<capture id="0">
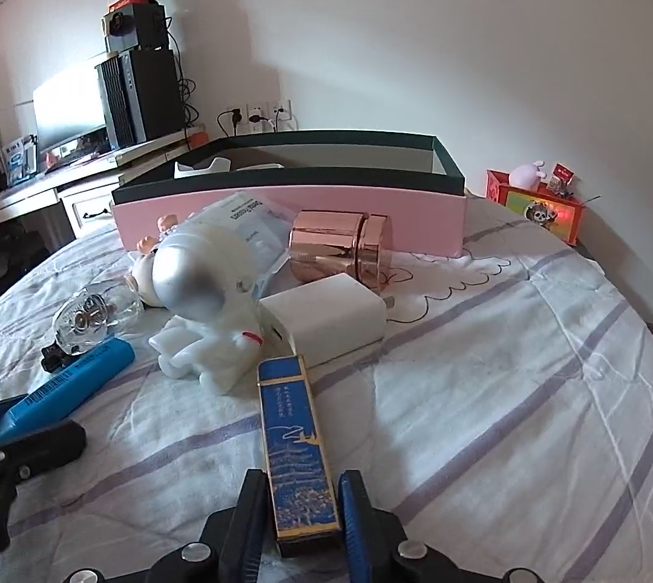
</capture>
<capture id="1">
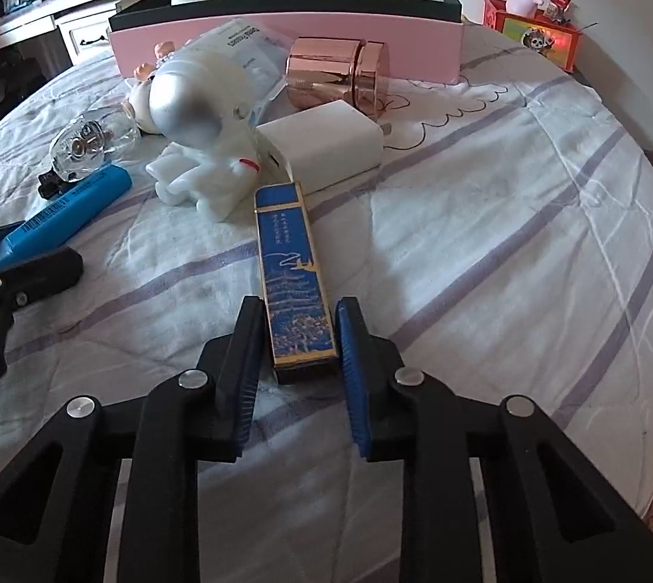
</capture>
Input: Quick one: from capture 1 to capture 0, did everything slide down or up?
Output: down
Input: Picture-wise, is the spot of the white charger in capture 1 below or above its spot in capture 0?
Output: above
